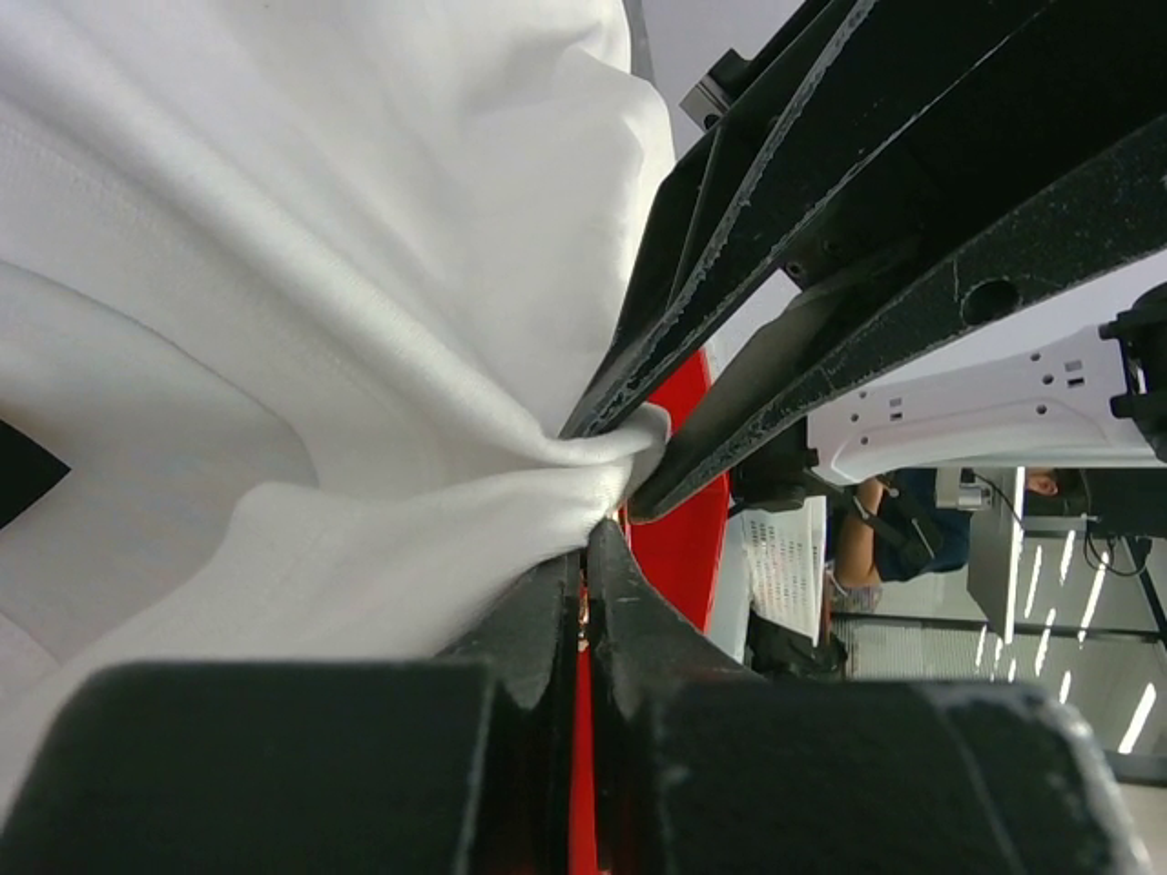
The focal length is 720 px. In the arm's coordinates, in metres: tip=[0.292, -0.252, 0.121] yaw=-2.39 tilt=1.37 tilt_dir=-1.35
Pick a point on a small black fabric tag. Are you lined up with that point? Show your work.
Small black fabric tag: pixel (30, 469)
Going straight down, the gripper lands at: (203, 531)
Gap right in the picture ≈ -0.048 m
Gap up in the picture ≈ 0.012 m
Picture right, in the arm's axes = (cos(yaw), sin(yaw)) = (cos(-2.39), sin(-2.39)) = (-0.731, -0.683)
Picture up, in the arm's axes = (-sin(yaw), cos(yaw)) = (0.683, -0.731)
Move = gap right × picture right + gap up × picture up = -0.048 × (-0.731, -0.683) + 0.012 × (0.683, -0.731) = (0.043, 0.024) m
New position = tip + move = (0.292, -0.252) + (0.043, 0.024) = (0.335, -0.228) m
Distance to move = √(0.043² + 0.024²) = 0.049 m
Lined up (within 0.02 m)? 0.049 ≥ 0.02, so no
